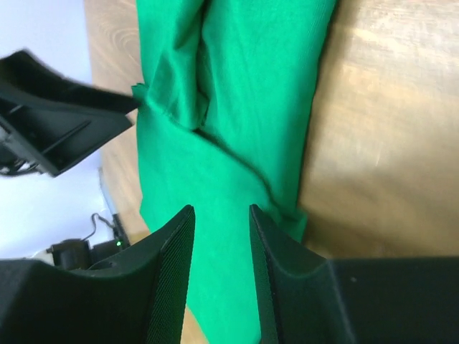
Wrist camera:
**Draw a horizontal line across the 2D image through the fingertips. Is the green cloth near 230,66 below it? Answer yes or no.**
no

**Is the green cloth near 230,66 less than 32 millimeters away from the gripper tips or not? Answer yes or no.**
no

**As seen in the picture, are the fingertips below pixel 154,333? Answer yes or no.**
no

